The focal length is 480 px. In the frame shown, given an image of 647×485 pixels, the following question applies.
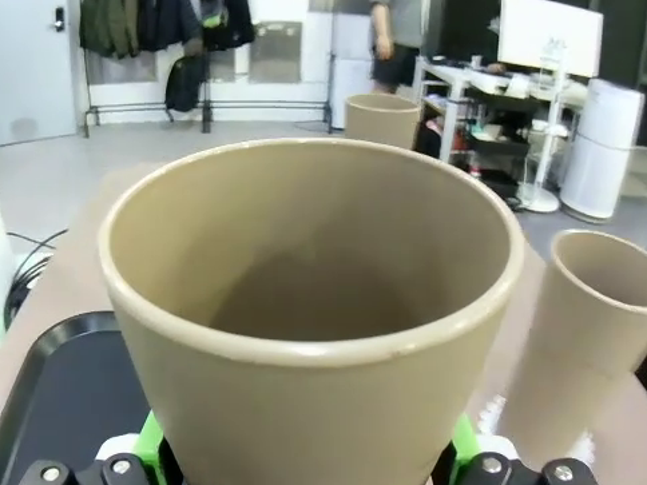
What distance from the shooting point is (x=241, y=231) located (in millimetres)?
126

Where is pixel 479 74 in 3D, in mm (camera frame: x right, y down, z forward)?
(973, -1045, 2792)

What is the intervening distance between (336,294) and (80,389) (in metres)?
0.294

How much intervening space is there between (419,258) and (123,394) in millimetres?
302

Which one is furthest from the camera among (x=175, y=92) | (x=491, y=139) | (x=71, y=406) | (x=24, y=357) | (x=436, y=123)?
(x=175, y=92)

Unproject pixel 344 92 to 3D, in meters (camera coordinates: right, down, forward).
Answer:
(0.176, -1.211, 3.805)

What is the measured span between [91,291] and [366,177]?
16.41 inches

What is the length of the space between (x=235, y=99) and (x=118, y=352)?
3746 mm

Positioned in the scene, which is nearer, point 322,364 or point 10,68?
point 322,364

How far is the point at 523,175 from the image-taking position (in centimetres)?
281.3

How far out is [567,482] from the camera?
8.4 centimetres

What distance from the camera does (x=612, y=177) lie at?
2574 mm

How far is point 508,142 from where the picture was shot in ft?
8.500

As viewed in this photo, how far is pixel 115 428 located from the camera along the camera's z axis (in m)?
0.310

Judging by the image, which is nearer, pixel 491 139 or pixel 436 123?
pixel 491 139

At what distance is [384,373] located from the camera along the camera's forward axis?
0.064 m

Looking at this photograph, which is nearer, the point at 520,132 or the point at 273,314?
the point at 273,314

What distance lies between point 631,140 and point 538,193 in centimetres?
69.9

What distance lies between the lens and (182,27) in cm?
325.2

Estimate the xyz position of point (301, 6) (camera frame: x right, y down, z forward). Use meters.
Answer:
(-0.155, -1.877, 3.539)

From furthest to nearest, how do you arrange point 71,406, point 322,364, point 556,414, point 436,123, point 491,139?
point 436,123 > point 491,139 > point 71,406 > point 556,414 > point 322,364

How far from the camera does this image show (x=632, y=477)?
288 mm

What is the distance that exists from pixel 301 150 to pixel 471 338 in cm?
7.0
